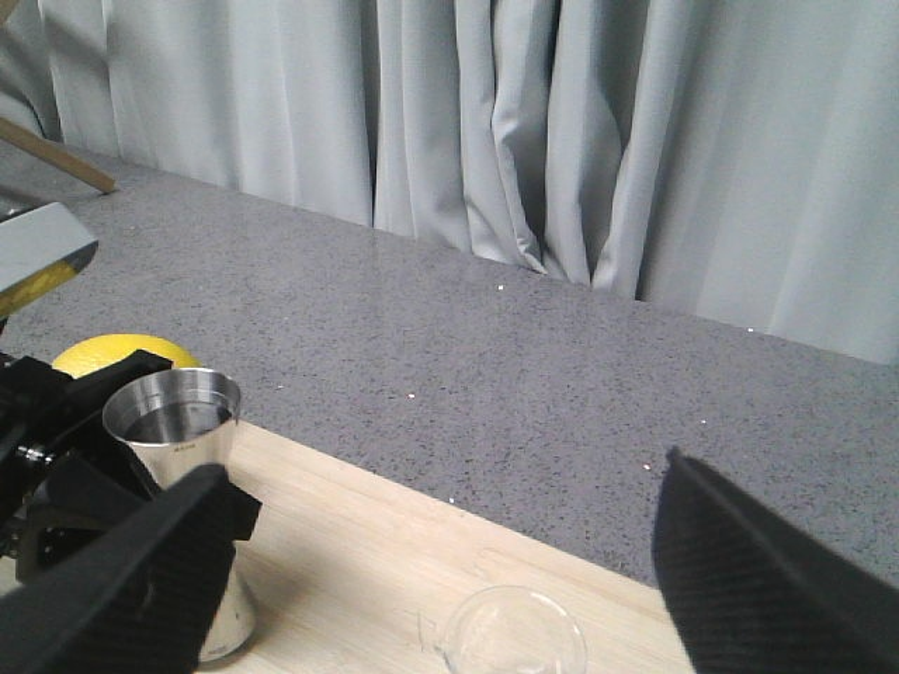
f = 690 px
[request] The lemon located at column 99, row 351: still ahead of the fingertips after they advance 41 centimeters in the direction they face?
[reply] No
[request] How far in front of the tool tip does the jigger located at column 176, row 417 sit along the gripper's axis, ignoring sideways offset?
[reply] 14 centimeters
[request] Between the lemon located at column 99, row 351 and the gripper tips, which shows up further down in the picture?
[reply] The gripper tips
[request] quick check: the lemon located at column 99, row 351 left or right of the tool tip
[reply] Left
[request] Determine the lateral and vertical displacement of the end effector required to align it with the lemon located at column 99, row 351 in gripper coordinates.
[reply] 19 centimeters to the left, then 8 centimeters down
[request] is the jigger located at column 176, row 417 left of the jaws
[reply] Yes
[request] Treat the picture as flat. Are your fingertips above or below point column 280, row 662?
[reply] Above
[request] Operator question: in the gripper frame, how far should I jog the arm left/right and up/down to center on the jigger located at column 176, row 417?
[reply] 11 centimeters to the left, then 6 centimeters down
